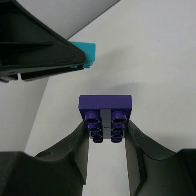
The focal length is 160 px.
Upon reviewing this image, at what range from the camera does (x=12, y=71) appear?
0.15m

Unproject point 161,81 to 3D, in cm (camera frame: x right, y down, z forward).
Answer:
(9.4, -2.5, 23.2)

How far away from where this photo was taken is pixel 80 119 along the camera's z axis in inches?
14.66

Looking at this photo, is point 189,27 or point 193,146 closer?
point 193,146

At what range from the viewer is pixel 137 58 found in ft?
0.96

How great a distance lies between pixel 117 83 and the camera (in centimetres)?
31.4

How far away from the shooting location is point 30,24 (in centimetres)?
16.0

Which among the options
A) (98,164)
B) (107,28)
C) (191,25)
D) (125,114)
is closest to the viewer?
(125,114)

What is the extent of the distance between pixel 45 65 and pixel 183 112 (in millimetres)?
166

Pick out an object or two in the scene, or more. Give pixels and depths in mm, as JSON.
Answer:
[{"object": "teal lego", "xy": [86, 55], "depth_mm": 179}, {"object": "dark purple lego", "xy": [105, 111], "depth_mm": 103}]

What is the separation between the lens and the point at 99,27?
18.72 inches

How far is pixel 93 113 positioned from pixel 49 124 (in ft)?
1.46

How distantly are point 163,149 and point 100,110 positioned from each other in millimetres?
43

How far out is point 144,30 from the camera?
0.999 ft

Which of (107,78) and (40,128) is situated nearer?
(107,78)

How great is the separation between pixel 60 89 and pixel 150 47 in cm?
34.8

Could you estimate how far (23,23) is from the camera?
0.16 metres

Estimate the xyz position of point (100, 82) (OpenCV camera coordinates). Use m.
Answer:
(0.007, -0.035, 0.362)
